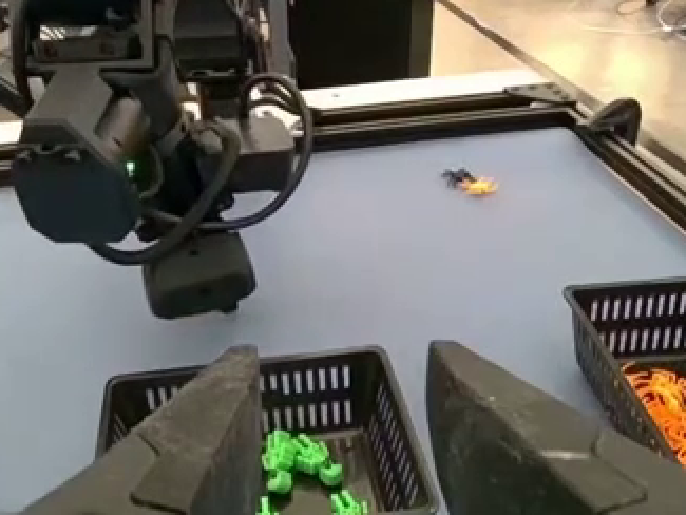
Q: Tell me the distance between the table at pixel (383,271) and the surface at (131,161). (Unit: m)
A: ~0.276 meters
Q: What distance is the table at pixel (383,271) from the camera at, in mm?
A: ~547 millimeters
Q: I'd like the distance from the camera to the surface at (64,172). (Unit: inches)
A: ~11.3 inches
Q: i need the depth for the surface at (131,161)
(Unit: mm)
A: ~309 millimeters
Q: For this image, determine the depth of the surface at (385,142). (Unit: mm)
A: ~745 millimeters
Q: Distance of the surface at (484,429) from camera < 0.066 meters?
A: no
